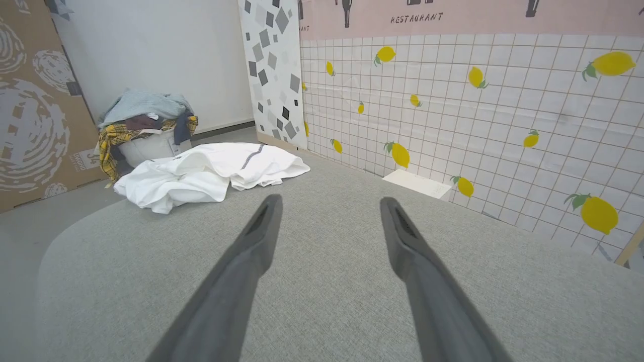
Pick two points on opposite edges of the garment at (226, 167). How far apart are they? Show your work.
Physical size ≈ 27.2 cm
Edges: (126, 197), (285, 151)
Size in the image = sqrt((285 - 126)^2 + (197 - 151)^2) = 166 px
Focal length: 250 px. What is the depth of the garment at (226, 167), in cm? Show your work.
Depth = focal length * physical size / size in the image = 250 * 27.2 / 166 = 41.0 cm
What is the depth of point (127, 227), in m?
0.38
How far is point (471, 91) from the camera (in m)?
0.73
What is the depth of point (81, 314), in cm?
25.5
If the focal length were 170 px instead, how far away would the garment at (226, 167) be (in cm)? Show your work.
Depth = focal length * physical size / size in the image = 170 * 27.2 / 166 = 27.9 cm
